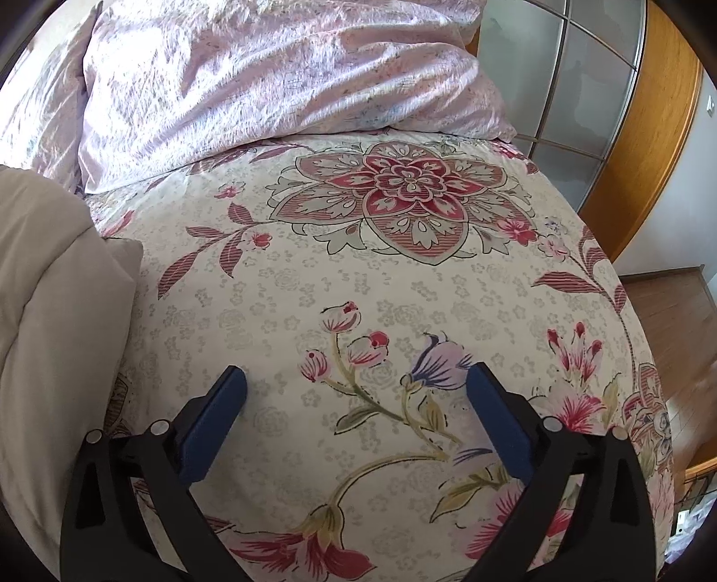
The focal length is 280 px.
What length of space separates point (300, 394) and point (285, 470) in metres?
0.034

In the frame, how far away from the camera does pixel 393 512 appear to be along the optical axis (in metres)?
0.082

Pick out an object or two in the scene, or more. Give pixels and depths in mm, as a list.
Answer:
- bed [359, 291]: 141 mm

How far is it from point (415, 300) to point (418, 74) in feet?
0.743

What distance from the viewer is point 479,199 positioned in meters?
0.190

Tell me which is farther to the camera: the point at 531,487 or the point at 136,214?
the point at 136,214

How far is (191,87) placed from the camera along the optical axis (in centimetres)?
18.7

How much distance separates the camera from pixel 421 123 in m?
0.242

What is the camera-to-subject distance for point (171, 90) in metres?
0.184

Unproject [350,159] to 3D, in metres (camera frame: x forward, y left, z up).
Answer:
(0.220, 0.006, 0.115)

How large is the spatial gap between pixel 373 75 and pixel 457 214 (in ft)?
0.521

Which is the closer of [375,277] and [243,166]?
[375,277]

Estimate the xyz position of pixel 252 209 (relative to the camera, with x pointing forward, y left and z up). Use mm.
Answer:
(182, 76, 59)

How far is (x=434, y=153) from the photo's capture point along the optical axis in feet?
0.744

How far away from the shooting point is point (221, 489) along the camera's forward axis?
84 mm

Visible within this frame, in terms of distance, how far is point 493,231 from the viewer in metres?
0.169

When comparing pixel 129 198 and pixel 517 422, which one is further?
pixel 129 198

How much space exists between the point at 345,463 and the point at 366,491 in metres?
0.015
